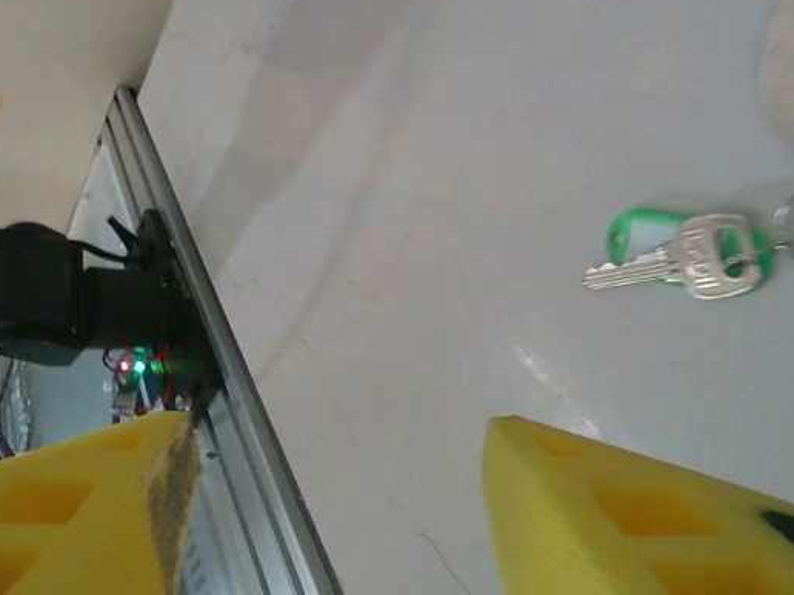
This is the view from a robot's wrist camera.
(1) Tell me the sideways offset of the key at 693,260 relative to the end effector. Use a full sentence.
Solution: Compared with the fingertips, the key at 693,260 sits off to the side by 0.11 metres right.
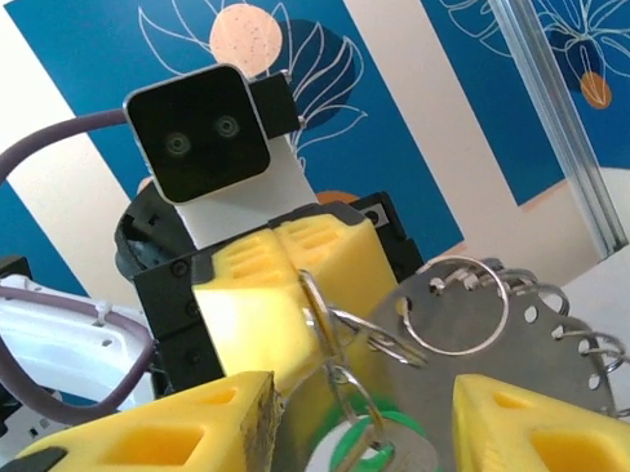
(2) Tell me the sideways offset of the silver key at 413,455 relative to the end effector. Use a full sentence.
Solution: Compared with the fingertips, the silver key at 413,455 sits off to the side by 0.01 metres right.
